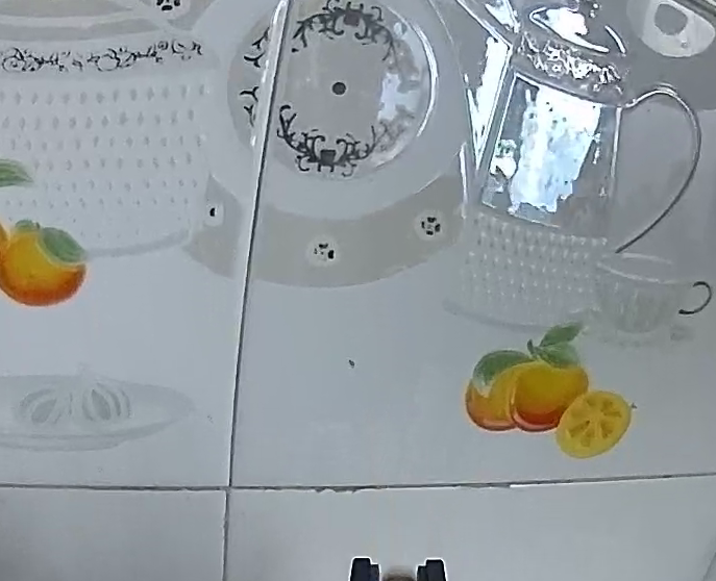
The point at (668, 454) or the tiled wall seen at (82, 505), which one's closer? The tiled wall seen at (82, 505) is the nearer one.
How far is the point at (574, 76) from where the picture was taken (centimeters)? I'd estimate 25.0cm.
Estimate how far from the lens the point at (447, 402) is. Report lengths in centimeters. Maybe 27.5cm.
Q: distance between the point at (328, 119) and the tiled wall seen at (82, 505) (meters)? Looks like 0.182m.
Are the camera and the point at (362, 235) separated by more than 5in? Yes.
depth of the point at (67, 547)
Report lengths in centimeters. About 24.2cm.
